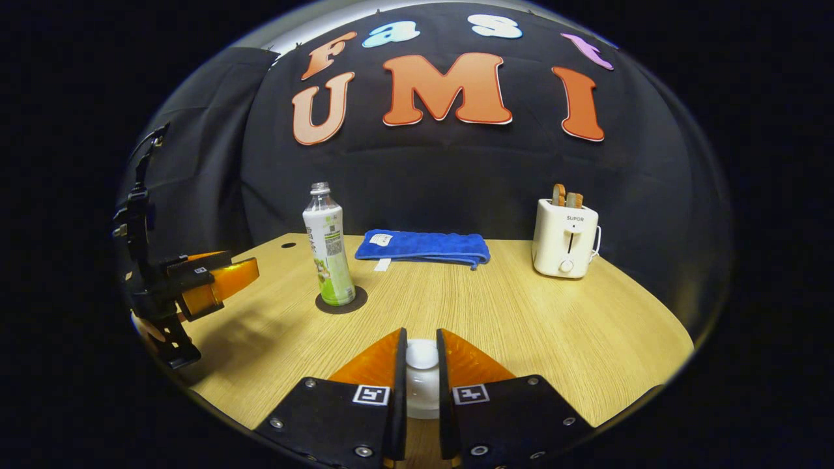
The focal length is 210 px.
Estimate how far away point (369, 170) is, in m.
0.64
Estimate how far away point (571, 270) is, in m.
0.36
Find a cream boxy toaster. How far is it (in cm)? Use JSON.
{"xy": [565, 223], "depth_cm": 34.9}
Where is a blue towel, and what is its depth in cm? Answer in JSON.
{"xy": [409, 246], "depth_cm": 57.1}
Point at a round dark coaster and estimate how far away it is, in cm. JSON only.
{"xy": [334, 310], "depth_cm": 31.4}
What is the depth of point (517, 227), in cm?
63.2
